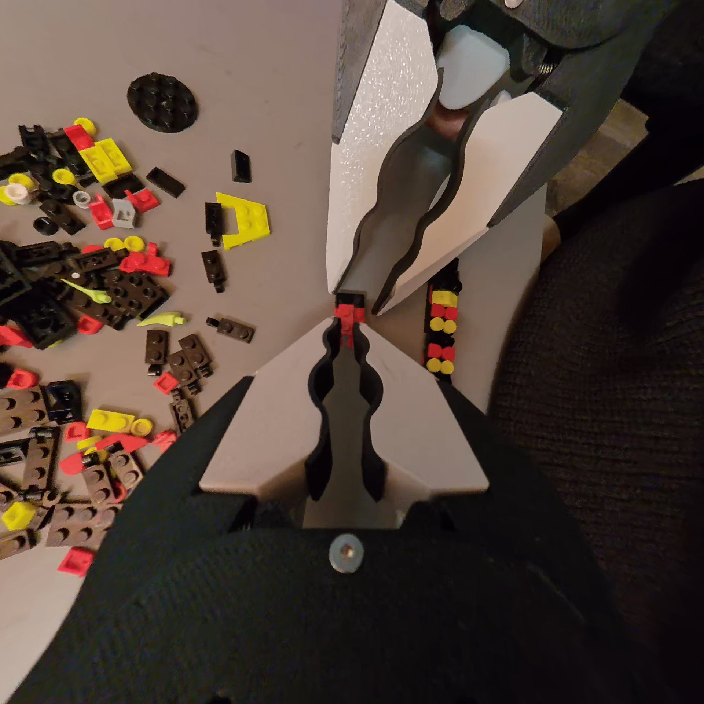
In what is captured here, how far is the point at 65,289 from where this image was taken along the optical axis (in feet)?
0.43

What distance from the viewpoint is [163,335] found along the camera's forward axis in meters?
0.14

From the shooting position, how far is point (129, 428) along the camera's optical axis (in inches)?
5.16

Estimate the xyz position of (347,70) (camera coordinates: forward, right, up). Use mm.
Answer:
(101, -2, 96)

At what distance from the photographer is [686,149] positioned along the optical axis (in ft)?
0.77

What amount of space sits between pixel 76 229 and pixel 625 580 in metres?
0.30

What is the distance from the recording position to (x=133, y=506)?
2.38 inches

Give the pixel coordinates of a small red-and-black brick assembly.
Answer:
[348,319]

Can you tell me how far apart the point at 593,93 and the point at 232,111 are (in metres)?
0.17

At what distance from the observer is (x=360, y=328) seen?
12.4 cm

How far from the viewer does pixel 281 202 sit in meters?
0.17

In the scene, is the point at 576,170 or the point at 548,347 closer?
the point at 548,347

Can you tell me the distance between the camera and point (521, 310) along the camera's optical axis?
20.0cm

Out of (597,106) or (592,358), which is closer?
(597,106)

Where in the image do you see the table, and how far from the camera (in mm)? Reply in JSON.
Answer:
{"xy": [267, 95], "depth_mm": 176}

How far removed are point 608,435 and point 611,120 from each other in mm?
2010

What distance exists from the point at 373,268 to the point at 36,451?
176 millimetres

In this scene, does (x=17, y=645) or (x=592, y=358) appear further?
(x=592, y=358)

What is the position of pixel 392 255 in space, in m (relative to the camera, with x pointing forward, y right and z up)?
(0.182, 0.025, 0.060)
